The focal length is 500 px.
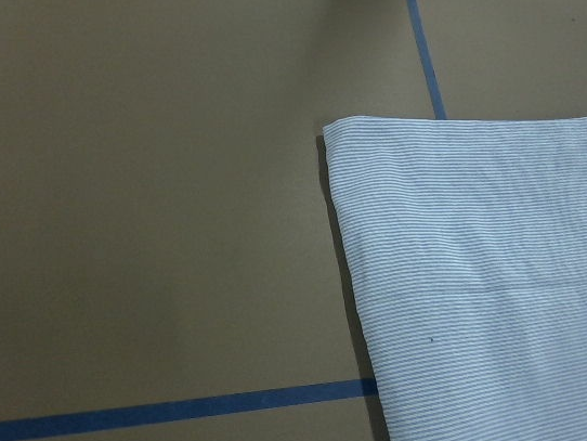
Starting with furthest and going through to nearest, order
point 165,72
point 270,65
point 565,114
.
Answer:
point 565,114, point 270,65, point 165,72

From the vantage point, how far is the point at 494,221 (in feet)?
1.164

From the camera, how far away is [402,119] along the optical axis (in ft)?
1.180

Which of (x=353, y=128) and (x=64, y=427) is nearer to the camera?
(x=64, y=427)

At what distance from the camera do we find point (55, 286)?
0.274 meters

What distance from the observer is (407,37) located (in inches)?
16.14

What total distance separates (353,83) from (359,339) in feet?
0.624

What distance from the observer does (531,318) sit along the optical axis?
0.332m

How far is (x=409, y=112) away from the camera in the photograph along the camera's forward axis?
382 mm

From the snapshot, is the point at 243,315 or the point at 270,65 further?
the point at 270,65

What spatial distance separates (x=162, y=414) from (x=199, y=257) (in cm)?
8.7

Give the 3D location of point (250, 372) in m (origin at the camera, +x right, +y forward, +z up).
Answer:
(-0.024, 0.281, -0.084)

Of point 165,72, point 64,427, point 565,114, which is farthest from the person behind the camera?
point 565,114

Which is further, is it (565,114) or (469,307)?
(565,114)

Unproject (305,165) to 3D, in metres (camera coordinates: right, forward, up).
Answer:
(0.009, 0.342, 0.038)

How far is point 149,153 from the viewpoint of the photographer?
31.6 cm

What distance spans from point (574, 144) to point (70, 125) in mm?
372

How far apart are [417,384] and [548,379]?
0.314 feet

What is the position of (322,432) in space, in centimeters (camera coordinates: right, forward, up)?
(1.6, 27.8, -11.7)

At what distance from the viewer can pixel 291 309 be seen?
30.1 centimetres

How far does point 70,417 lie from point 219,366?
0.076m

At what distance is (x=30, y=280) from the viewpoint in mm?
272

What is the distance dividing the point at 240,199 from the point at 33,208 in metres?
0.117
